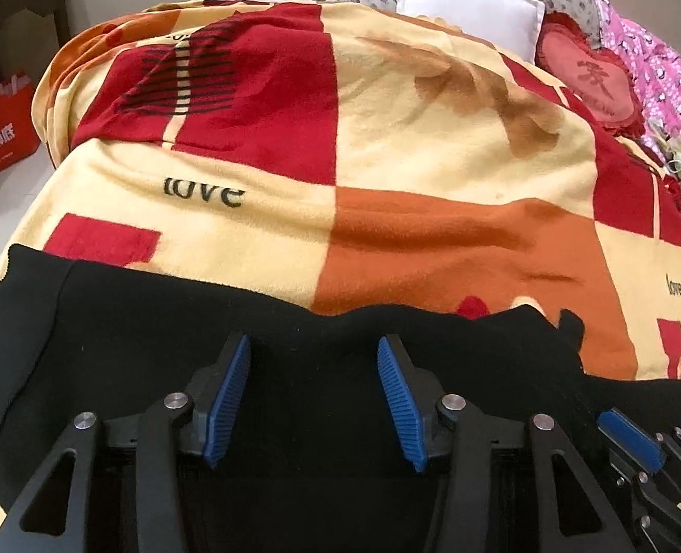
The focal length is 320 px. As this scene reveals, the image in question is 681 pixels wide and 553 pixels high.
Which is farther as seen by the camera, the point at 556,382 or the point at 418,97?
the point at 418,97

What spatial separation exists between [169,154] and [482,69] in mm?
258

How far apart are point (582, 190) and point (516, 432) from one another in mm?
268

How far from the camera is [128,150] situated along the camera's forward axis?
18.8 centimetres

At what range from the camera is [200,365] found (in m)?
0.111

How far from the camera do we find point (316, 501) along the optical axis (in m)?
0.095

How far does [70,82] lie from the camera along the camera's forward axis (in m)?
0.236

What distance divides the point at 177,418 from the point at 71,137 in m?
0.413

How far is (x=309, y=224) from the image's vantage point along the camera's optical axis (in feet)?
0.568

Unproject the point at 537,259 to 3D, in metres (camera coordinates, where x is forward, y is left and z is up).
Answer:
(0.195, -0.140, 0.011)

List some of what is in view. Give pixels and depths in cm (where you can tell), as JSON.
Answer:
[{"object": "black pants", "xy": [120, 342], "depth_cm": 10.6}, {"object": "red heart-shaped cushion", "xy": [586, 77]}, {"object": "white pillow", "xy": [467, 0]}, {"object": "checked blanket", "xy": [369, 161], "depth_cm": 21.4}, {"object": "bed", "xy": [265, 248], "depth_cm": 16.6}]

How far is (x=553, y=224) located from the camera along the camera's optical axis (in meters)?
0.217

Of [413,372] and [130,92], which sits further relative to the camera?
[130,92]

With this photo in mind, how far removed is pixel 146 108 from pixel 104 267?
0.167 metres

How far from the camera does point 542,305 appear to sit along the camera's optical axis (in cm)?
17.5

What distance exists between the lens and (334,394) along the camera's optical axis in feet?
0.384

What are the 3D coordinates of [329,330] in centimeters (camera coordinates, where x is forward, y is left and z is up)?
(12.8, 0.4, -2.2)

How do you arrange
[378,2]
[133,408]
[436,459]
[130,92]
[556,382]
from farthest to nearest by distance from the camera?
[378,2] > [130,92] > [556,382] > [133,408] > [436,459]
